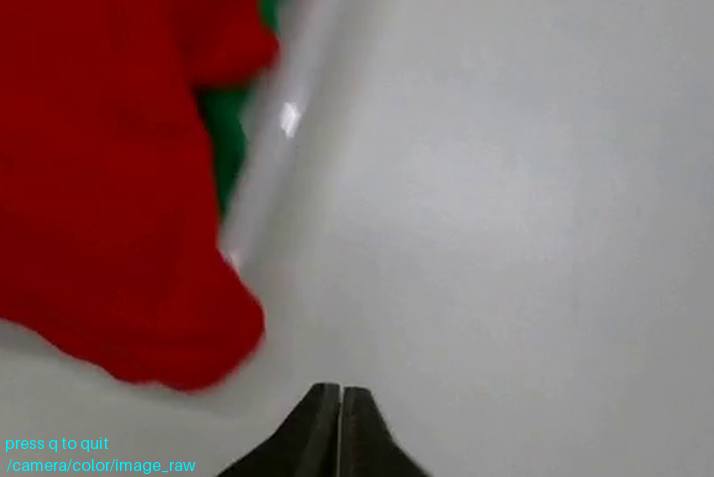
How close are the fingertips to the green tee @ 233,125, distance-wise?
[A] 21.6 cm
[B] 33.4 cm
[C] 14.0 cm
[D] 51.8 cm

A

